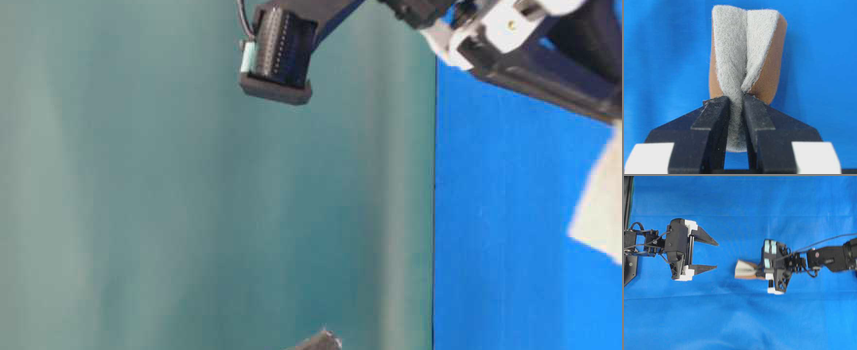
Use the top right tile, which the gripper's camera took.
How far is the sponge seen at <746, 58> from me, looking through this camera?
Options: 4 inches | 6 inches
6 inches
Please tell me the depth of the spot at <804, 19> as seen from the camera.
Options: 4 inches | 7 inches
7 inches
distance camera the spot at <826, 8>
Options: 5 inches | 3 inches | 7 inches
7 inches
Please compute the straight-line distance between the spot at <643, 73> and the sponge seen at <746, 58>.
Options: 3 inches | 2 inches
3 inches
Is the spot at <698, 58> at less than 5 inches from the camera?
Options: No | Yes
No
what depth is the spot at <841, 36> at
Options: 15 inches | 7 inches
7 inches
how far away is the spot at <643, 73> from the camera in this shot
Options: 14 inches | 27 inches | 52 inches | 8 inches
8 inches
